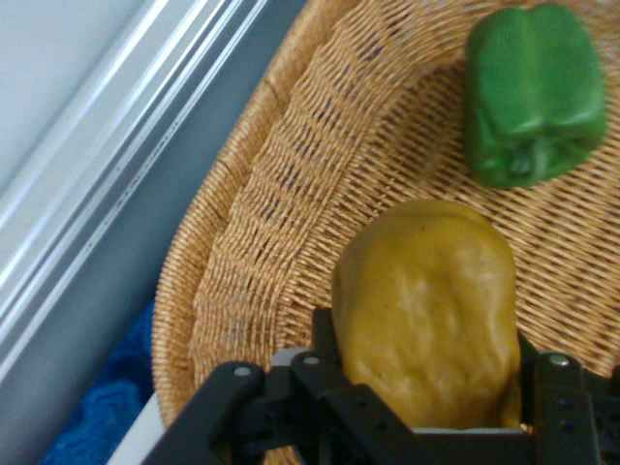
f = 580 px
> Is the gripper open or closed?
The gripper's jaws are open, with one on each side of a rounded yellow-brown object.
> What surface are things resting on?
They are in a woven wicker basket, tan in colour.
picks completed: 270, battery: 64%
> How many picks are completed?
270 picks have been completed.
> Please determine how far apart the green bell pepper at <532, 93> and the point at <400, 355> are. Measure in inches. No need to be exact. Just the number.
7
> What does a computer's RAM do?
RAM temporarily holds the data and programs that the computer is currently using.
> How far off is the green bell pepper at <532, 93> from whoever took this picture? Measure in inches. No need to be exact. Just the number.
11
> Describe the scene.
A black gripper reaches into a woven basket, with a rounded mustard-yellow object between its jaws and a green bell pepper further back. A silvery metallic rail runs diagonally along the left side. Some bright blue material shows near the bottom left.
